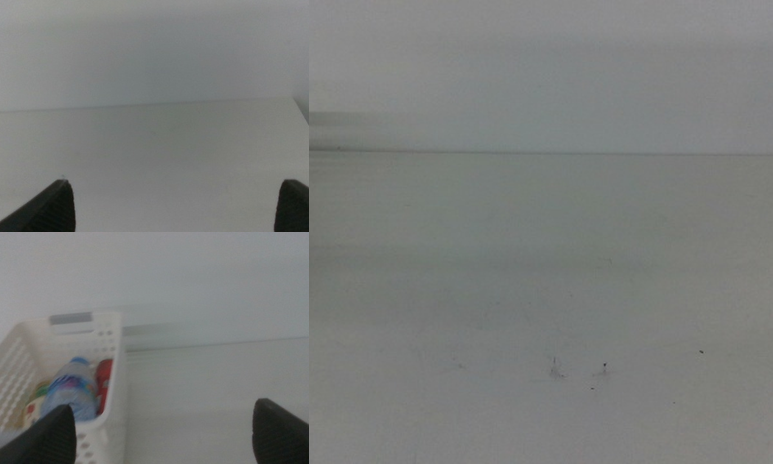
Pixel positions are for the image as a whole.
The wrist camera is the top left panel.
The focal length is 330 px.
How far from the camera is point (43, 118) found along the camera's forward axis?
0.649 metres

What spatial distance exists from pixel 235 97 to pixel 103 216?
0.345 meters

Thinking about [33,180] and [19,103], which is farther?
[19,103]

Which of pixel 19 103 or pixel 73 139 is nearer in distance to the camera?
pixel 73 139

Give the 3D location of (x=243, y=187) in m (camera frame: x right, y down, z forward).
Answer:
(0.122, 0.097, 0.456)

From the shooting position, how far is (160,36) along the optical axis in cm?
57.1

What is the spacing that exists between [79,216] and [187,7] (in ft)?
1.172

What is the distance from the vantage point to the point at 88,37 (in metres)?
0.577

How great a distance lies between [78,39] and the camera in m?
0.579

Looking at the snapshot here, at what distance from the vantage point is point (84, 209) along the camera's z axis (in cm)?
44.5

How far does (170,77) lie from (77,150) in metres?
0.214

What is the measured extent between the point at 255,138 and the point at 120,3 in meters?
0.309

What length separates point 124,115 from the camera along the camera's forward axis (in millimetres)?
633

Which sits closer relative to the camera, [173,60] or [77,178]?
[77,178]

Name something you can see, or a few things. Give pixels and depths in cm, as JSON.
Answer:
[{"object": "bare table", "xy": [143, 145], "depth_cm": 55.2}]

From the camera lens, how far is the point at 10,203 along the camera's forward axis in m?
0.467

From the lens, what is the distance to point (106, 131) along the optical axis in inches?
23.37

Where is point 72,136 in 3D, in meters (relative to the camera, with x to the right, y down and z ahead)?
(-0.145, 0.036, 0.591)
